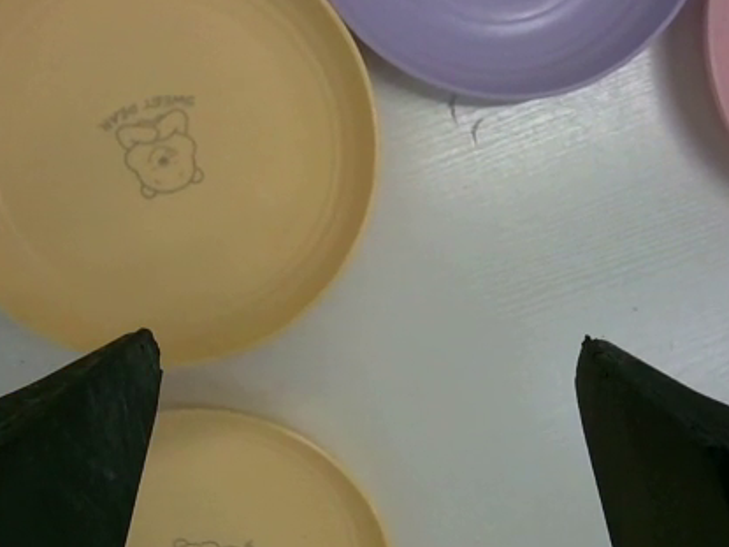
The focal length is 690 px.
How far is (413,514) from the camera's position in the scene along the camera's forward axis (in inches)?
14.49

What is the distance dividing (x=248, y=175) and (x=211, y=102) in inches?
1.45

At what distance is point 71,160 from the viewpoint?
323 millimetres

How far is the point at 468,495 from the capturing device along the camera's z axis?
0.368 meters

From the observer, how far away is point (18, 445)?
93 mm

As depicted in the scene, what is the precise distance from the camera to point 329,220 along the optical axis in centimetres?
33.0

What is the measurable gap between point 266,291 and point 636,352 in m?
0.198

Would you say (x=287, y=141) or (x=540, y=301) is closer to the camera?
(x=287, y=141)

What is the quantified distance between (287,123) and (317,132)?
0.014 metres

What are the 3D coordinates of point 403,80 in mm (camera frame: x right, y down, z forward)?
(19, -93, 331)

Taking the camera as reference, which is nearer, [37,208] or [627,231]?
[37,208]

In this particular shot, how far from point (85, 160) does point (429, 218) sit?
0.164m

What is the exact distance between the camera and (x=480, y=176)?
0.341 metres

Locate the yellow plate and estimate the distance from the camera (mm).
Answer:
[144,162], 326 mm

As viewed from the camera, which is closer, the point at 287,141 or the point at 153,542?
the point at 287,141

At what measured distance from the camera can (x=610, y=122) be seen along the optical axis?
341 millimetres

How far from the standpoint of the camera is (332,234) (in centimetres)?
32.9

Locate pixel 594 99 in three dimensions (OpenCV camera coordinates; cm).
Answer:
(11.6, -8.7, 33.8)
